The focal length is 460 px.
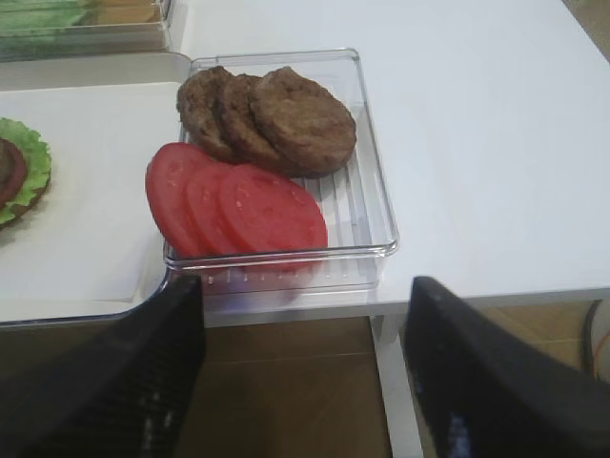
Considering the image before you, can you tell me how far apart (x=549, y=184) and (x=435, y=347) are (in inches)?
11.79

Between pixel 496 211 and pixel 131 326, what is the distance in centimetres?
30.1

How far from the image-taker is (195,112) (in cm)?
31.6

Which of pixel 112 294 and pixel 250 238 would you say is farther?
pixel 112 294

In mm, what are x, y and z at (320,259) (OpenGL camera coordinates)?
(7, -25, -261)

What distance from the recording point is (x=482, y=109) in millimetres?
403

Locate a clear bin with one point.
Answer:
(377,191)

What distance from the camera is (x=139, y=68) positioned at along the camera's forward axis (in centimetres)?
41.8

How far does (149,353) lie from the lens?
0.278 feet

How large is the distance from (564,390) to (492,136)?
0.349 metres

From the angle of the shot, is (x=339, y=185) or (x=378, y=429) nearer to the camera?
(x=339, y=185)

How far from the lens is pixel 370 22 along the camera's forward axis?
0.486 m

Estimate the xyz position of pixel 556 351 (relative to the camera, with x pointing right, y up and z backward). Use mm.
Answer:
(550, -303, -1040)

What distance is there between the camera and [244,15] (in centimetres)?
49.6

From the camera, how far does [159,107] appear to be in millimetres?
407

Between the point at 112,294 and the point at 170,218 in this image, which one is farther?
the point at 112,294

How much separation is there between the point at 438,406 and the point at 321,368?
3.407ft

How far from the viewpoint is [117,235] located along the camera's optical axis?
12.80 inches
